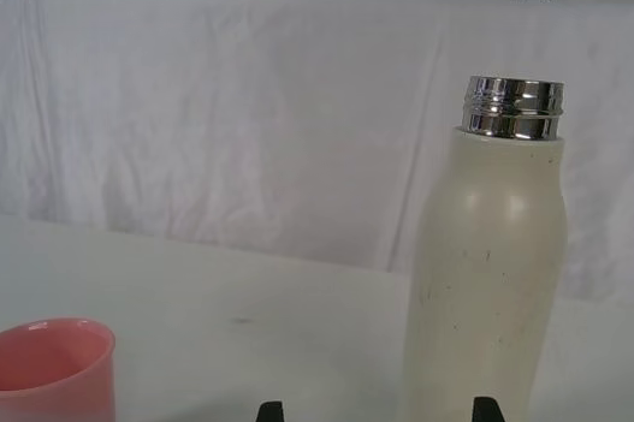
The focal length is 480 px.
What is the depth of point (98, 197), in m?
0.701
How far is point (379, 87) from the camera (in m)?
0.562
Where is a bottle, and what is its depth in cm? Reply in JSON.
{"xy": [493, 226], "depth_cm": 18.6}
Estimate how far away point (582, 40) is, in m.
0.503
